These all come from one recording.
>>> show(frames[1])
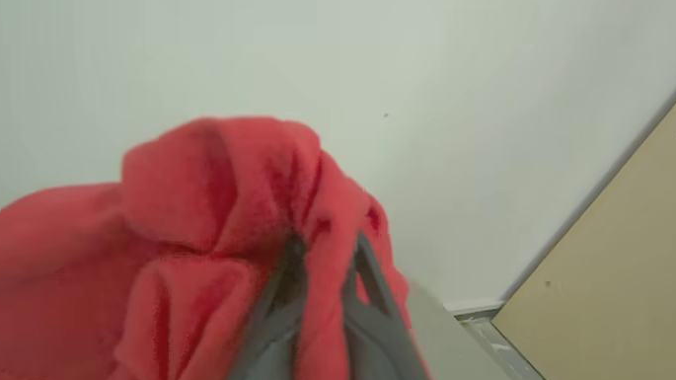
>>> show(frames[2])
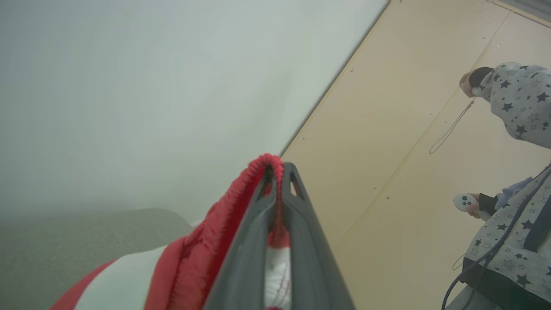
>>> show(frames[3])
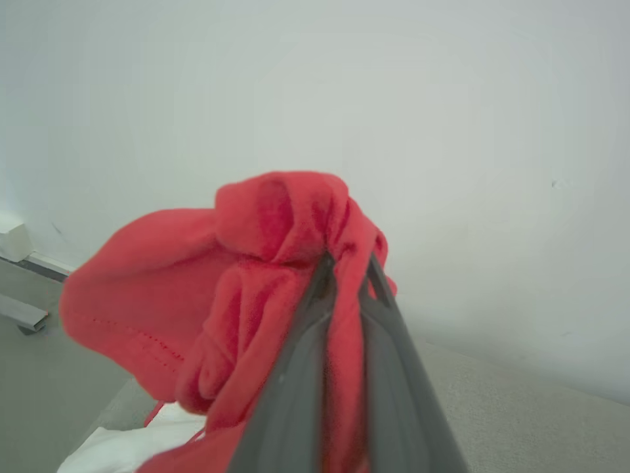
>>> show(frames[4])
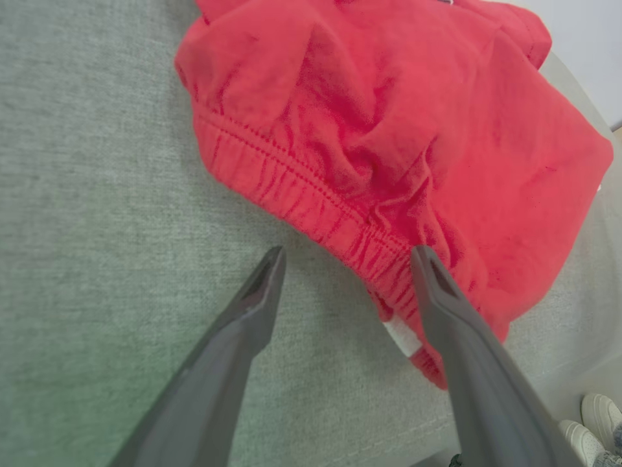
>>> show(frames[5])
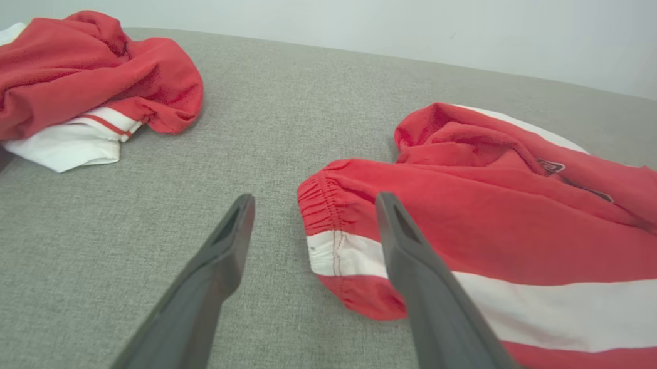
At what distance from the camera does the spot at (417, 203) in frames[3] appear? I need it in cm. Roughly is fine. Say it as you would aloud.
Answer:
forty-eight centimetres
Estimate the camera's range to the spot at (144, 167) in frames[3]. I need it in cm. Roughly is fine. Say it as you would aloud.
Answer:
fifty-six centimetres
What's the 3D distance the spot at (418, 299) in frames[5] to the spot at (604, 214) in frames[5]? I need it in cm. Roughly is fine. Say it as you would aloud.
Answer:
eighteen centimetres
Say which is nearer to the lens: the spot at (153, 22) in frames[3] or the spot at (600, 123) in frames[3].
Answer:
the spot at (600, 123) in frames[3]
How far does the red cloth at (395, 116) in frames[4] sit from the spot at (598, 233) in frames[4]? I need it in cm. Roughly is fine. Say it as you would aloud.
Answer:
twenty-nine centimetres
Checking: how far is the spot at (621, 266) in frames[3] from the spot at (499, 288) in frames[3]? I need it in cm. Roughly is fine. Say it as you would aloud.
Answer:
nineteen centimetres
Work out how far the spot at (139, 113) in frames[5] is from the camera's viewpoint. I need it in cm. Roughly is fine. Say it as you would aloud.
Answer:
twenty-one centimetres
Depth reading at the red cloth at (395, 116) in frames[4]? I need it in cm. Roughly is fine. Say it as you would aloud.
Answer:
ten centimetres
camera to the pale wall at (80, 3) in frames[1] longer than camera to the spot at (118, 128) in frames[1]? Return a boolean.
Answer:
false
